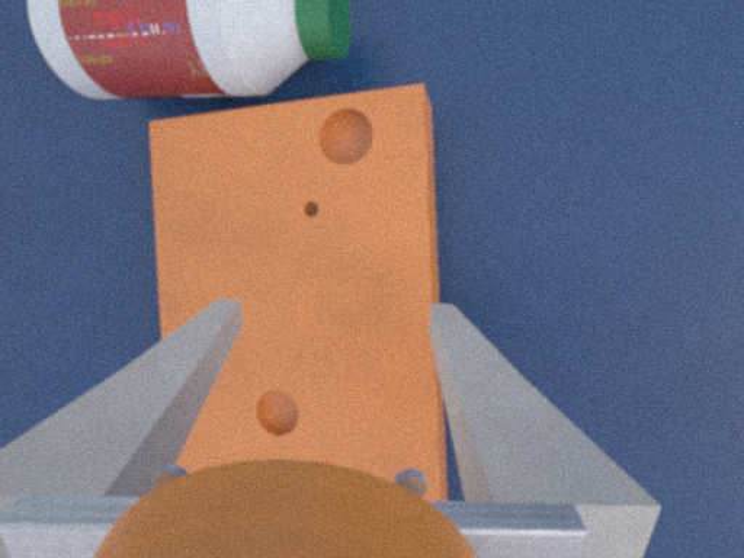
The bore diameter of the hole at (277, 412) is 20 millimetres.
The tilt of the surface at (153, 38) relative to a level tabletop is 35°.
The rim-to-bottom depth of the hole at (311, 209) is 6 millimetres.
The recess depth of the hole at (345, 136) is 9 millimetres.
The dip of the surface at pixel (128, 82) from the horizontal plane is 71°.
